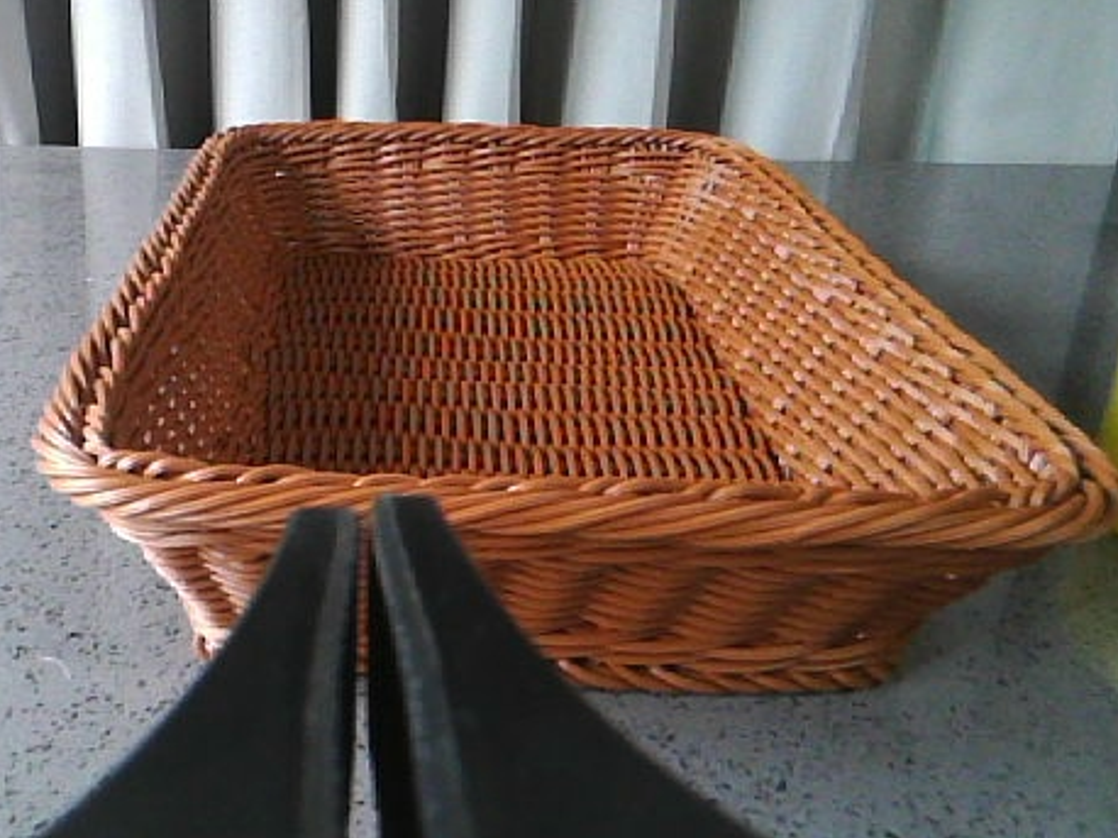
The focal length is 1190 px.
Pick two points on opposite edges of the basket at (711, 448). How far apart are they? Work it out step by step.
Real size ≈ 24.1 cm
Edges: (56, 392), (1066, 421)
Size in the image = √((1066 - 56)² + (421 - 392)²) = 1010 px
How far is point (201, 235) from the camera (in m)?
0.433
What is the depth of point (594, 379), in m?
0.436
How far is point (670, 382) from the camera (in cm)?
43.3
